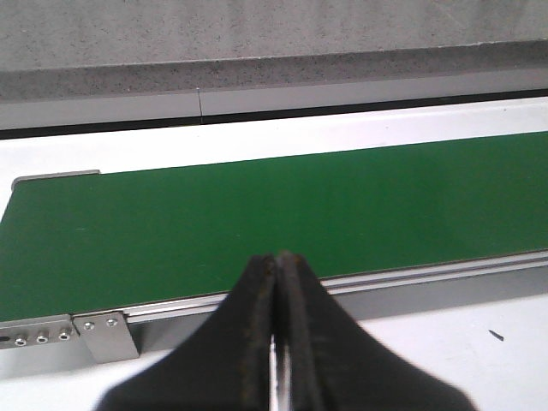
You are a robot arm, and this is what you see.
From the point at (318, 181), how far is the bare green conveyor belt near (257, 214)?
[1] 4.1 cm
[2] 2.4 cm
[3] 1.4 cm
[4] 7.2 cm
4

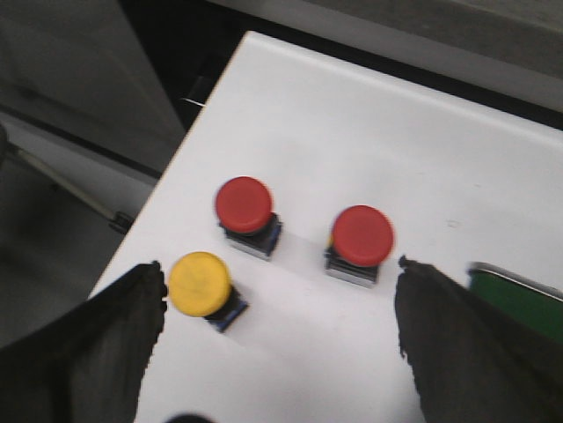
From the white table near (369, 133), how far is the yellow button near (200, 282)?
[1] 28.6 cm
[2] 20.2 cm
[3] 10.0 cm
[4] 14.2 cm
2

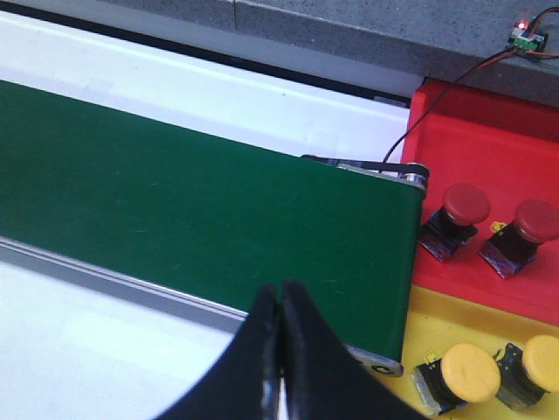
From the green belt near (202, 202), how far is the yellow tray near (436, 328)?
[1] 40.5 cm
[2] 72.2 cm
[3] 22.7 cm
3

